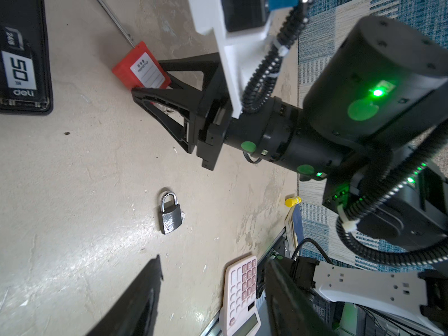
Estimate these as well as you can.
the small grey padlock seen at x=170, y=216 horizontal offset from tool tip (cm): left 5.6
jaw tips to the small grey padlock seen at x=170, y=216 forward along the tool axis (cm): 13.7
